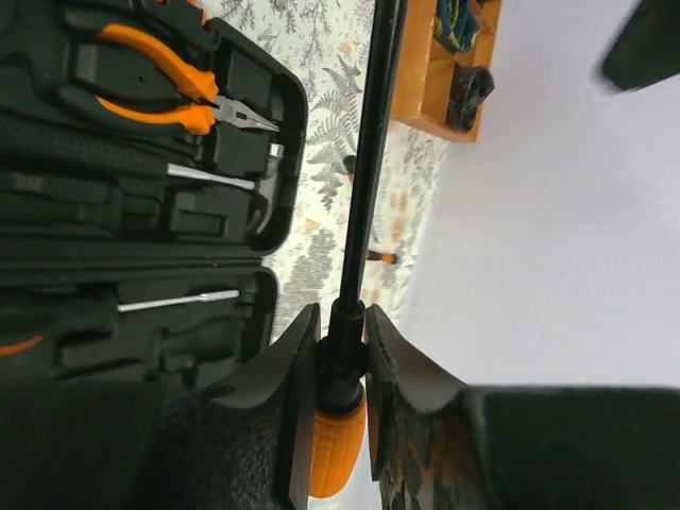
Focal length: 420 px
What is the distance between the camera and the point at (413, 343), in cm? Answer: around 70.6 cm
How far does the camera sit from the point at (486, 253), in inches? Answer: around 26.7 in
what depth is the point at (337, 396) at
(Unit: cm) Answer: around 12.8 cm
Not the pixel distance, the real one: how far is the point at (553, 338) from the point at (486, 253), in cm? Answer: around 16.3 cm
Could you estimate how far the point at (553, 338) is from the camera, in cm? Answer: around 60.7 cm
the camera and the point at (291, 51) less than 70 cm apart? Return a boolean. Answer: true
